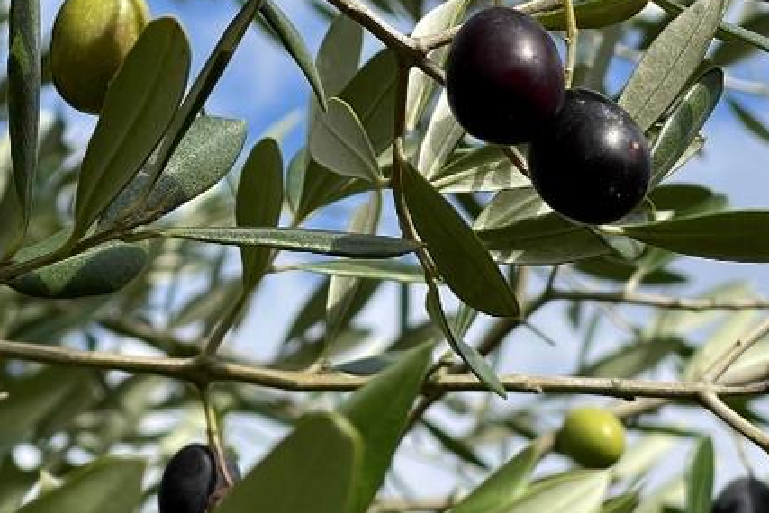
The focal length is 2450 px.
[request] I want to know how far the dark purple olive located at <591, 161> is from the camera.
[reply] Around 13.5 inches.
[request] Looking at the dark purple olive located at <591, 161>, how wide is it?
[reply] Roughly 0.7 inches.
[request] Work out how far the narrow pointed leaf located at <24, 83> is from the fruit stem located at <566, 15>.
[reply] roughly 3.2 inches
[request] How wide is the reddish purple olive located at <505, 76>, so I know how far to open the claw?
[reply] It's about 0.6 inches across.
